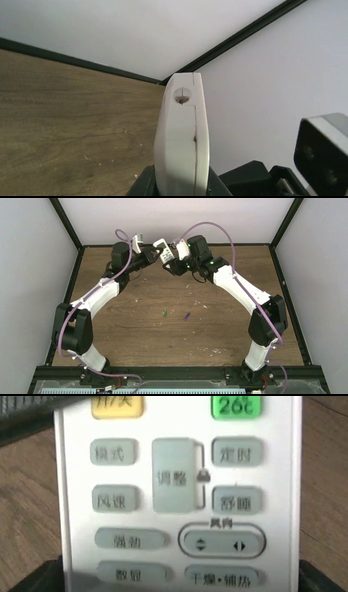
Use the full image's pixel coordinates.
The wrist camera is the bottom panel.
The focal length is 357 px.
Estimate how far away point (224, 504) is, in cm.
7.8
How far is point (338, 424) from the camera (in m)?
0.382
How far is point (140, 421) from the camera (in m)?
0.078
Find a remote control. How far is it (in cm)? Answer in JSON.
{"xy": [179, 508], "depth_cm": 7.9}
